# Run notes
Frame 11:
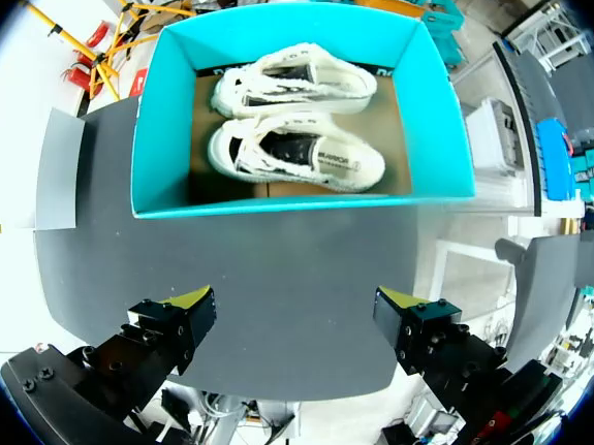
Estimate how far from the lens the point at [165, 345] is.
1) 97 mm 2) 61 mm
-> 2) 61 mm
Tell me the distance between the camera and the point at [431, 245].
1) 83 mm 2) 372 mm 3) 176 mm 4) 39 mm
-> 2) 372 mm
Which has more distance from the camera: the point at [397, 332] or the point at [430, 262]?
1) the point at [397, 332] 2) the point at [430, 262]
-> 2) the point at [430, 262]
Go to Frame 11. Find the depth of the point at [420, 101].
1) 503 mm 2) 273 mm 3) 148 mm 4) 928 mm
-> 2) 273 mm
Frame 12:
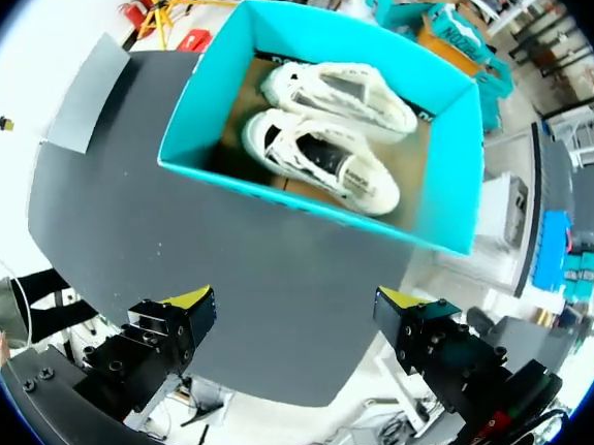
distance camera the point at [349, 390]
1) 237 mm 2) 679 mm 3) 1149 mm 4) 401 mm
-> 3) 1149 mm
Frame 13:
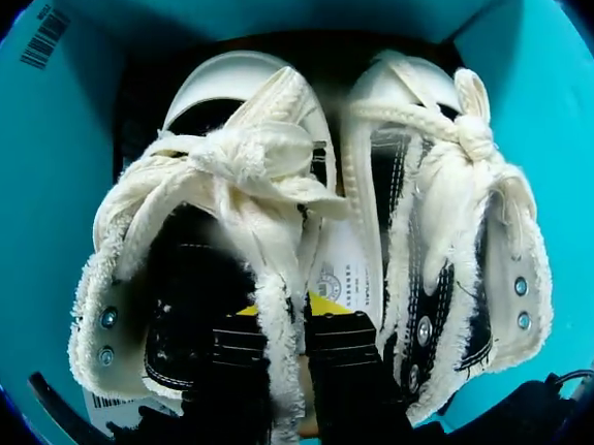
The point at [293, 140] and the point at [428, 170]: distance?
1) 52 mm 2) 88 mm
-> 1) 52 mm
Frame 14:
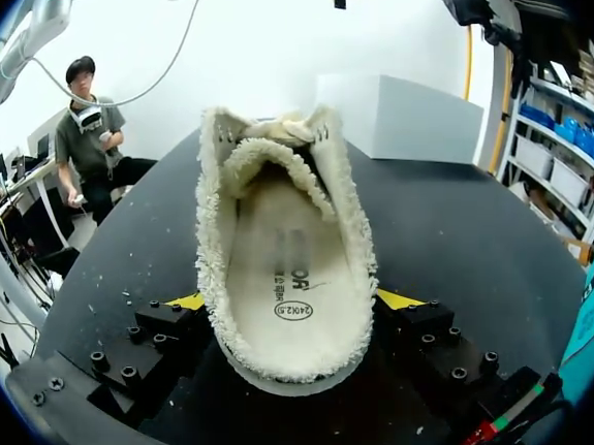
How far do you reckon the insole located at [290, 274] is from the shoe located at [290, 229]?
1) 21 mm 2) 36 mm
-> 2) 36 mm
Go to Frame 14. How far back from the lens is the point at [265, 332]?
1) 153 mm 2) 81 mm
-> 2) 81 mm
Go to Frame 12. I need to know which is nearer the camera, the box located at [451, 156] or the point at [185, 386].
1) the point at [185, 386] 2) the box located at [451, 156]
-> 2) the box located at [451, 156]
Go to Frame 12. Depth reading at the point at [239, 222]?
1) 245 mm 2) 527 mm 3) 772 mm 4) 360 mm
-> 4) 360 mm
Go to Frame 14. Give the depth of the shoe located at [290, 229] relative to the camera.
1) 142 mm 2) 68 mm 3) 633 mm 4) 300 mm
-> 1) 142 mm
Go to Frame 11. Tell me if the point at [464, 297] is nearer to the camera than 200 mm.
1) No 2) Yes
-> 1) No
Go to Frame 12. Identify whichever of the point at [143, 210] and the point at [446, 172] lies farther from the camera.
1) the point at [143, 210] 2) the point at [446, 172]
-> 1) the point at [143, 210]
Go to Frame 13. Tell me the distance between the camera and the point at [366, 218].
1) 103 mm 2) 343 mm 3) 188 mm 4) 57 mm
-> 1) 103 mm
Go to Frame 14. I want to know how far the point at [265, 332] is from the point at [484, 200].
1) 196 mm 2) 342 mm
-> 2) 342 mm
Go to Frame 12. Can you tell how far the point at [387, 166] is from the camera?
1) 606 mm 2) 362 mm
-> 2) 362 mm
